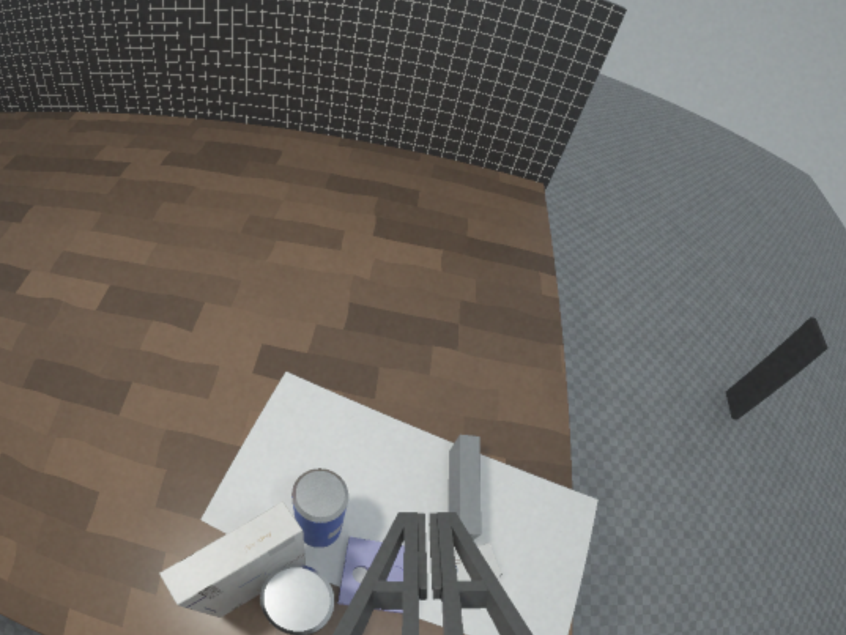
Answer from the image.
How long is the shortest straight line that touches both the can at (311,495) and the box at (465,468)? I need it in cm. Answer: 12.7 centimeters
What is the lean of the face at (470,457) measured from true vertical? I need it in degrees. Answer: 90 degrees
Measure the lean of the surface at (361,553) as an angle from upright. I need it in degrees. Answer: 90 degrees
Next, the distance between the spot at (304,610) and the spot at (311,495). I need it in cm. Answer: 10.6 centimeters
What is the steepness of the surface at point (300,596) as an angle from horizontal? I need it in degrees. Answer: 0 degrees
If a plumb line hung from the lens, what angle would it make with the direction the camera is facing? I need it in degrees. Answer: 40 degrees
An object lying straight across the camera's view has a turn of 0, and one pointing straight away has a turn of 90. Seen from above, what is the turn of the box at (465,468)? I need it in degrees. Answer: 88 degrees
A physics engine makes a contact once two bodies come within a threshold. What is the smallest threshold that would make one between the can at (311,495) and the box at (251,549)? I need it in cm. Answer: 1.2 centimeters
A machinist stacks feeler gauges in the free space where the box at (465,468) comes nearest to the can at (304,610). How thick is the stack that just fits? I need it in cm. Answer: 15.5 centimeters
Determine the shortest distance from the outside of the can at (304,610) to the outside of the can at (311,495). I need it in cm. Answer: 3.9 centimeters
